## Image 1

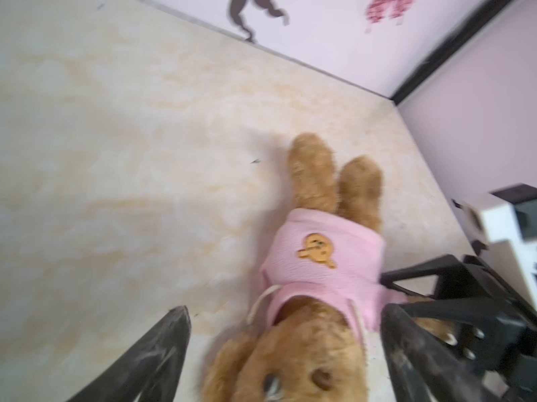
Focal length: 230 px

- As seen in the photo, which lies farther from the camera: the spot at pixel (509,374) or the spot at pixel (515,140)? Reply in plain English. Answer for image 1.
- Comparing the spot at pixel (515,140) and the spot at pixel (509,374), the more distant object is the spot at pixel (515,140).
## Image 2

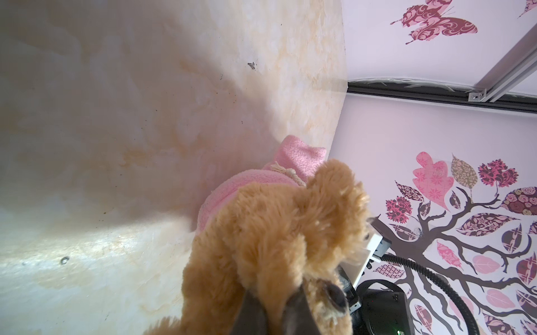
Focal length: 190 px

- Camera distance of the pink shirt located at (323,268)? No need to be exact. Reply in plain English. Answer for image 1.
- The image puts the pink shirt located at (323,268) at a depth of 220 mm.
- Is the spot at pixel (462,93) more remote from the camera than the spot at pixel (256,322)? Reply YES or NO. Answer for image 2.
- YES
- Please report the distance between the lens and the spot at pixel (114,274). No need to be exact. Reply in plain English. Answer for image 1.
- The distance from the camera to the spot at pixel (114,274) is 216 mm.
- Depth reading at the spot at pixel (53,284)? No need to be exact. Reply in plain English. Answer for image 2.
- The z-distance from the camera to the spot at pixel (53,284) is 105 mm.
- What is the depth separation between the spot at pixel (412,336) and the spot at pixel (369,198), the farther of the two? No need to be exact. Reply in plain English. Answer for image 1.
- The depth gap between the spot at pixel (412,336) and the farther spot at pixel (369,198) is 204 mm.
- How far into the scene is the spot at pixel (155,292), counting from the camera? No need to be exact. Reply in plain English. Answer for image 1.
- Judging by eye, the spot at pixel (155,292) is 225 mm from the camera.
